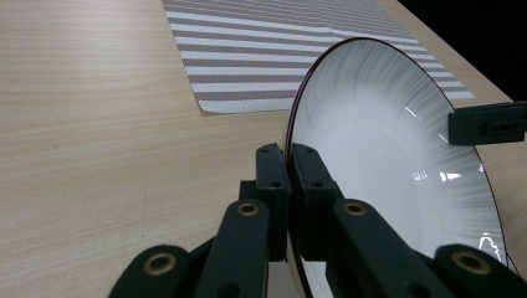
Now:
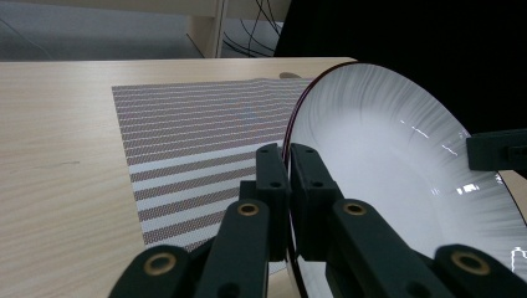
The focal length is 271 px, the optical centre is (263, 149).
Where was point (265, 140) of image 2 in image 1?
[290, 23]
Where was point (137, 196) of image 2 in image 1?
[175, 34]
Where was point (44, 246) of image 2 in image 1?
[97, 47]
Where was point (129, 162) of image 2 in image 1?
[166, 8]
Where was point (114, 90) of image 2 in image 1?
out of view
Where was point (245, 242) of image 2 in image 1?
on the gripper
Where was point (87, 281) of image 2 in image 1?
[137, 77]
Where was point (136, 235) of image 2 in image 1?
[176, 58]
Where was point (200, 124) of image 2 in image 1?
out of view
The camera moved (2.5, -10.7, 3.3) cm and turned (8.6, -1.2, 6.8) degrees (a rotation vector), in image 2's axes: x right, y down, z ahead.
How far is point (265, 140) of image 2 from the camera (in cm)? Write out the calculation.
Match in image 1: (290, 23)
Lens distortion: small
With the camera's turn undone = (290, 23) rotated by (-8.6, 1.2, -6.8) degrees = (282, 67)
Parallax in y = 67 - 140 = -73 px
Pixels from centre = 67 - 149 = -82 px
Depth = (focal length * move down - pixels from centre * move ahead) / parallax = (271 * (-10.7) - (-82) * 3.3) / (-73) = (-2899.7 - (-270.6)) / (-73) = -2629.1 / (-73) = 36.0 cm
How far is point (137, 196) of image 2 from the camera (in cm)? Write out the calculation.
Match in image 1: (175, 34)
Lens distortion: small
With the camera's turn undone = (175, 34) rotated by (-8.6, 1.2, -6.8) degrees = (175, 90)
Parallax in y = 90 - 196 = -106 px
Pixels from centre = 90 - 149 = -59 px
Depth = (focal length * move down - pixels from centre * move ahead) / parallax = (271 * (-10.7) - (-59) * 3.3) / (-106) = (-2899.7 - (-194.7)) / (-106) = -2705 / (-106) = 25.5 cm
